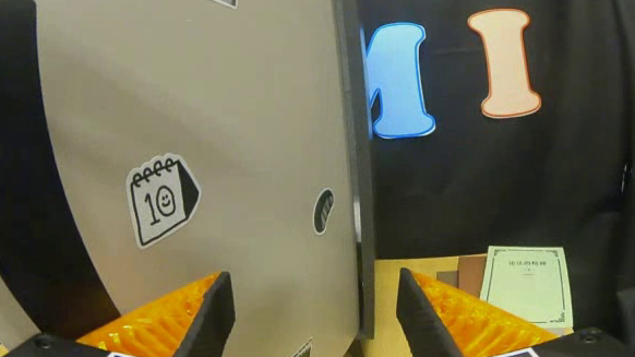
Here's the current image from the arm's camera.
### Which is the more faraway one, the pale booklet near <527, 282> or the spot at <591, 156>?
That would be the spot at <591, 156>.

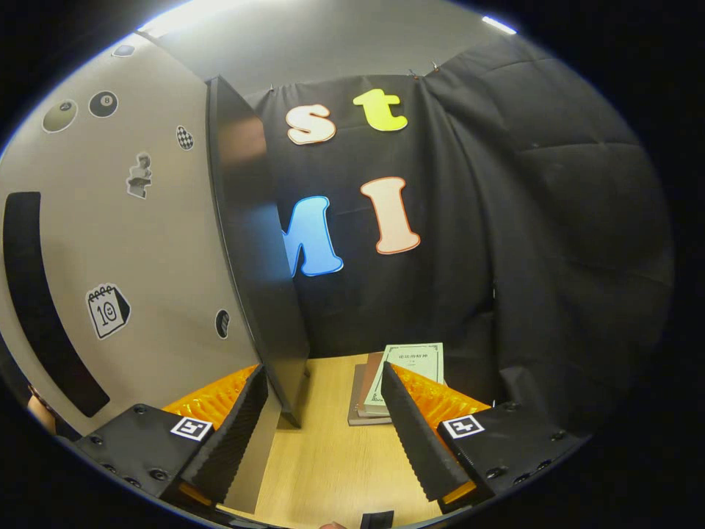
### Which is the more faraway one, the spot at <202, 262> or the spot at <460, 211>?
That would be the spot at <460, 211>.

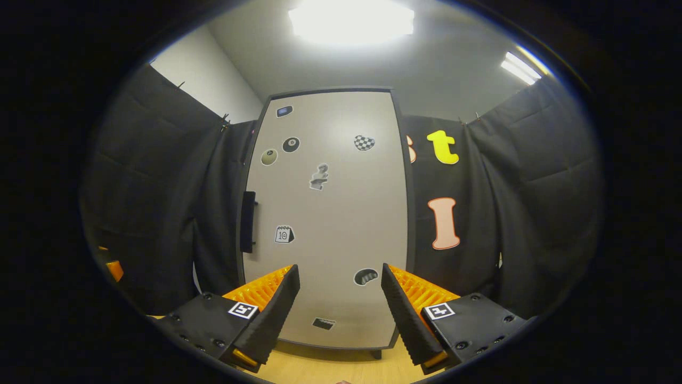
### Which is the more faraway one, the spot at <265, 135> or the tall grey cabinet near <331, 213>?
That would be the spot at <265, 135>.

